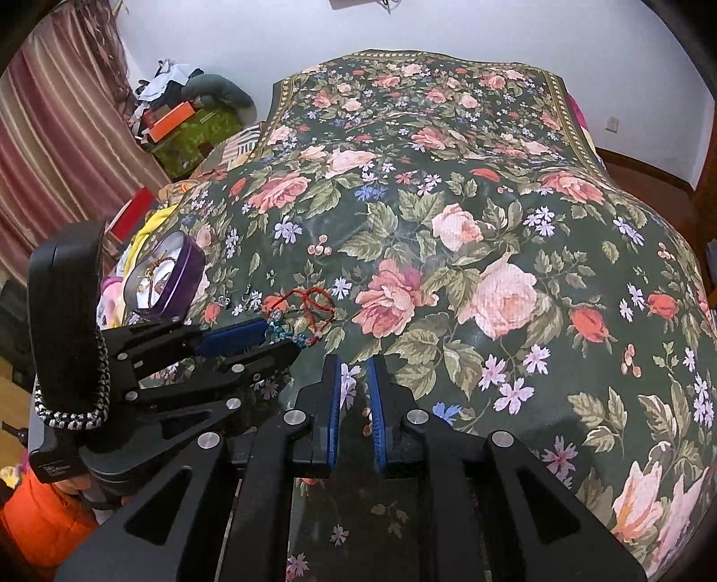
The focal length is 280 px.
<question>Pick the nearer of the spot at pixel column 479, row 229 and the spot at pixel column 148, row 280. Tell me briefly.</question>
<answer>The spot at pixel column 479, row 229 is in front.</answer>
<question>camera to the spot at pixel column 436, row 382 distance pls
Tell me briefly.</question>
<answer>116 millimetres.</answer>
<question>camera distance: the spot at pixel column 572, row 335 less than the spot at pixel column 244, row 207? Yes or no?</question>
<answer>yes</answer>
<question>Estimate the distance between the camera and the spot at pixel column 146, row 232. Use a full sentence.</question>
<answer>The spot at pixel column 146, row 232 sits about 450 millimetres away.</answer>
